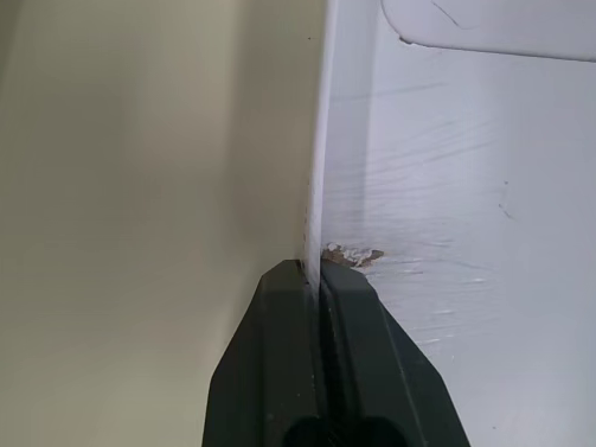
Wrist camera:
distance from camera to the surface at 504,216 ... 0.113 m
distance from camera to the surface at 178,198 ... 0.110 m
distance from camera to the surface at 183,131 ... 0.110 m
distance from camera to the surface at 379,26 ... 0.111 m
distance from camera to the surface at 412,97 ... 0.112 m
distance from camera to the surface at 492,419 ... 0.110 m
